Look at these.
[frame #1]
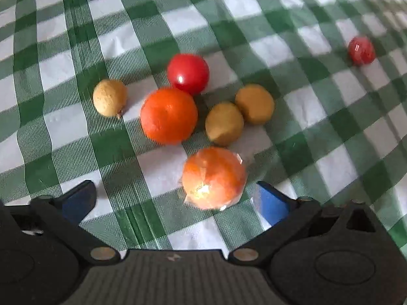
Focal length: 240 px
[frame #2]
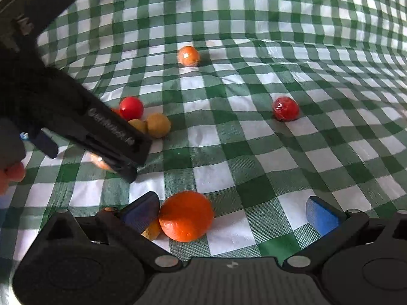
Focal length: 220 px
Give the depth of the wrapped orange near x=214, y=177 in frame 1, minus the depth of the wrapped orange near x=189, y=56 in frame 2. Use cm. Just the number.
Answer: -22.9
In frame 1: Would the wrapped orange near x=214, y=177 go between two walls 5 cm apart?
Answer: yes
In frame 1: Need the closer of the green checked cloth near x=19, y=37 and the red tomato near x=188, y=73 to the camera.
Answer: red tomato
